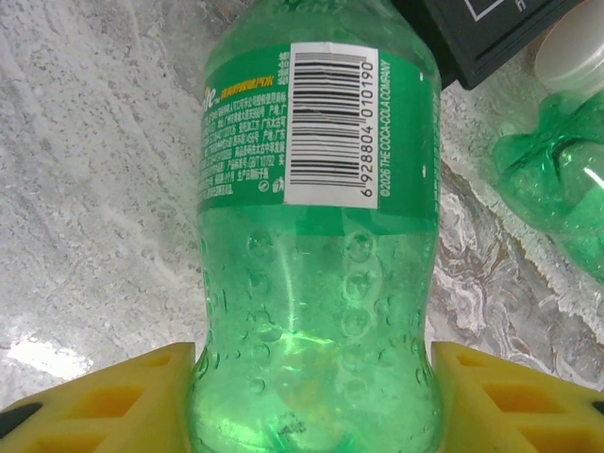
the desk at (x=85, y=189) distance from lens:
13.6 centimeters
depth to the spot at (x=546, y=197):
14.7 centimeters
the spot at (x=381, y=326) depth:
7.3 centimeters
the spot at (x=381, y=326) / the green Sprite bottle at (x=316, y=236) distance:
2.2 centimeters
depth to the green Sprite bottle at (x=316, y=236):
7.0 centimeters
